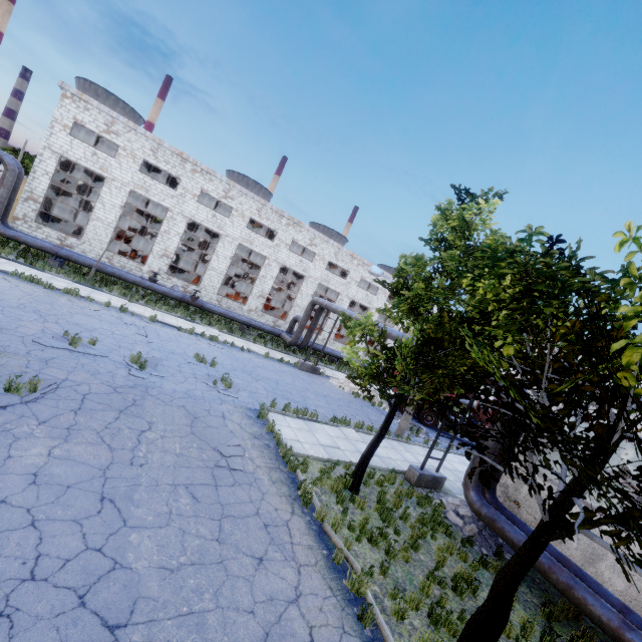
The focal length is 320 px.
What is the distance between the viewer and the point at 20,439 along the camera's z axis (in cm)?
650

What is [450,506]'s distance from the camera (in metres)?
11.7

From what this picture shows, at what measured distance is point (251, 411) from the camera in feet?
41.6

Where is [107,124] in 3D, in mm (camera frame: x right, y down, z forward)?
(-15450, -14214, 23266)

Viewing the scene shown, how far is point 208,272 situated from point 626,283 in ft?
95.2

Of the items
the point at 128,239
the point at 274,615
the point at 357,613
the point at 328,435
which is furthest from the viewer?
the point at 128,239

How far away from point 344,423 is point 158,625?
39.0 ft

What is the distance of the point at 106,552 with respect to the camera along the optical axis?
513 cm

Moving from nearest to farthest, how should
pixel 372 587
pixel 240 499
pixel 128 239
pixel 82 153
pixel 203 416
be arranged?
pixel 372 587
pixel 240 499
pixel 203 416
pixel 82 153
pixel 128 239

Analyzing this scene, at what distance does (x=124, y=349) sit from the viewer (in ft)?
42.9

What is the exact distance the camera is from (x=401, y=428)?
17922 mm

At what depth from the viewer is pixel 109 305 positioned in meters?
17.5

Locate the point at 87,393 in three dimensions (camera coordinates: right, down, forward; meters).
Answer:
(-6.56, 2.04, 9.02)

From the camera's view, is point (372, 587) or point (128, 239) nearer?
point (372, 587)

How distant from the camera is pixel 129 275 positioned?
2242 centimetres

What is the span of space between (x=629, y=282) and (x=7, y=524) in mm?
8610

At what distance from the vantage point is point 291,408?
1495cm

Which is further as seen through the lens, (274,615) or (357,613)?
(357,613)

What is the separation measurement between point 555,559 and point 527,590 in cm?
121

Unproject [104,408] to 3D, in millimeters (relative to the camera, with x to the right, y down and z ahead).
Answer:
(-5861, 2380, 8703)

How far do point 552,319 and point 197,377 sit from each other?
41.0ft

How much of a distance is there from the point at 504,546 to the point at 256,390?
11.2 meters
